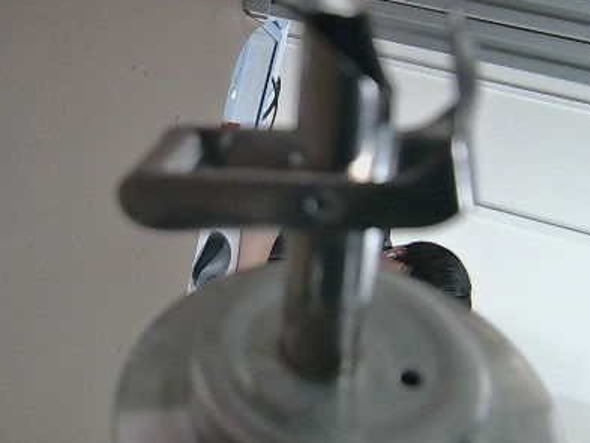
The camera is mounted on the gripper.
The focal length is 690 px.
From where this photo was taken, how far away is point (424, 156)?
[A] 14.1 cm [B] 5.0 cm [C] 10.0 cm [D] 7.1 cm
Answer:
[A] 14.1 cm
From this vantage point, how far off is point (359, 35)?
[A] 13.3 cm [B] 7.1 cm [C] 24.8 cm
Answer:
[A] 13.3 cm
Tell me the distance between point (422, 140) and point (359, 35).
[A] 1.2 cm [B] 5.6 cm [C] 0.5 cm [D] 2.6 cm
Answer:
[D] 2.6 cm
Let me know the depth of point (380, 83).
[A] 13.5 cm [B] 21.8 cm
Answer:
[A] 13.5 cm
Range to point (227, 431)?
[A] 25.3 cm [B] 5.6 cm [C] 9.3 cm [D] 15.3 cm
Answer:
[D] 15.3 cm
